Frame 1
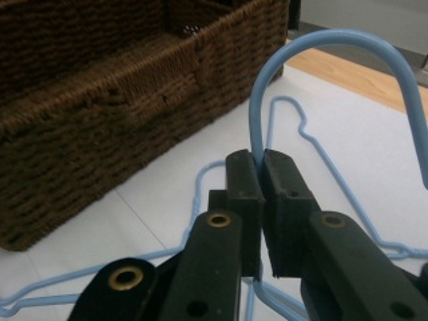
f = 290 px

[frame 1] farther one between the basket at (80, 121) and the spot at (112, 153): The spot at (112, 153).
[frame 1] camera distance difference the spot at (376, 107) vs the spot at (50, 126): 12cm.
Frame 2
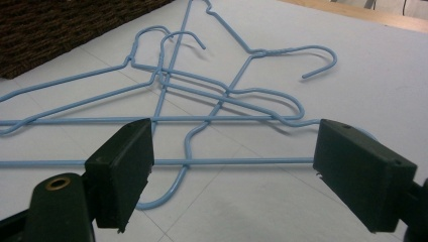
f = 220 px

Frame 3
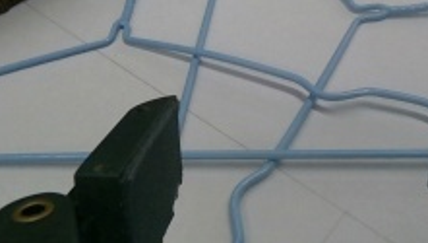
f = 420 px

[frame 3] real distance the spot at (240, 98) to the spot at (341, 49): 7cm.
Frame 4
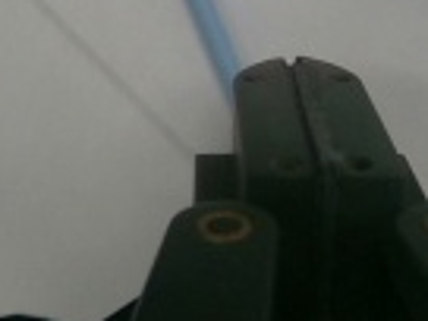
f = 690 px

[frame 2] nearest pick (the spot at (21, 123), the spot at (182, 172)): The spot at (182, 172).
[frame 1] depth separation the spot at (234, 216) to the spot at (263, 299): 14cm.
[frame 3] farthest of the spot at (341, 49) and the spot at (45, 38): The spot at (45, 38).
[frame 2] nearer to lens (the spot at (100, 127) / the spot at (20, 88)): The spot at (100, 127).
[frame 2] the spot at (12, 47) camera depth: 27cm.
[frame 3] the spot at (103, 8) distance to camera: 32cm.
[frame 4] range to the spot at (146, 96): 13cm.
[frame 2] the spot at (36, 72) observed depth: 28cm.
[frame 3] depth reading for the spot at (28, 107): 26cm.
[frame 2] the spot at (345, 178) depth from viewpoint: 7cm.
